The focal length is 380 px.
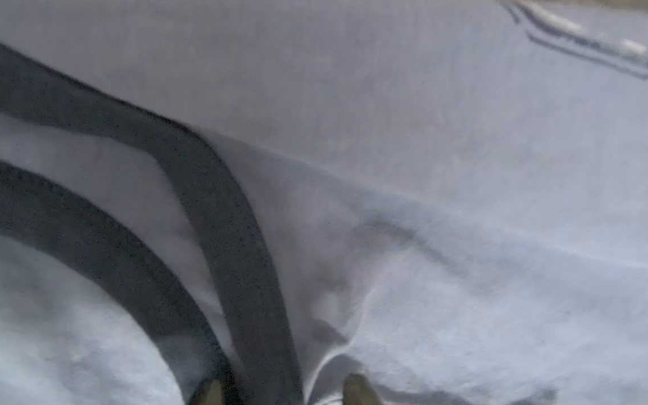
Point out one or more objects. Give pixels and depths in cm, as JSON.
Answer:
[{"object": "dark-trimmed strap", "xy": [256, 276], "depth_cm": 10.1}]

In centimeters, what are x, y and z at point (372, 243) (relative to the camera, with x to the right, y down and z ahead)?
(1.3, 1.0, 10.7)

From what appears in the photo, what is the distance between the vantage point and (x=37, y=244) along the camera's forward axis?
0.086 meters

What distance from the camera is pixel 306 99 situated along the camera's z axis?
0.306ft

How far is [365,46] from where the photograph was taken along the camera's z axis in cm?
9.4

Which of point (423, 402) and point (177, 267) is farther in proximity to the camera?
point (423, 402)

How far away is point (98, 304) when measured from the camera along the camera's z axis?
95mm

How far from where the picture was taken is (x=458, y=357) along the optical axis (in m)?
0.122

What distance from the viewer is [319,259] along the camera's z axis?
4.17 inches

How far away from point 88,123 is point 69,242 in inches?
1.11

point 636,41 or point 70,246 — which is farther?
point 636,41

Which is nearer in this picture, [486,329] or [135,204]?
[135,204]

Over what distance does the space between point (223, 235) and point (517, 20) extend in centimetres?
9.1

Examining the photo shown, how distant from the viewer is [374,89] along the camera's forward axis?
0.096 metres

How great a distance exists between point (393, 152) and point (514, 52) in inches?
1.57

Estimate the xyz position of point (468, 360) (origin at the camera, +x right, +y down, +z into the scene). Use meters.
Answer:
(0.043, 0.045, 0.123)

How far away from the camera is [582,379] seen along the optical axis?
13.4 cm

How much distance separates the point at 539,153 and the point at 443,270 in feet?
0.124
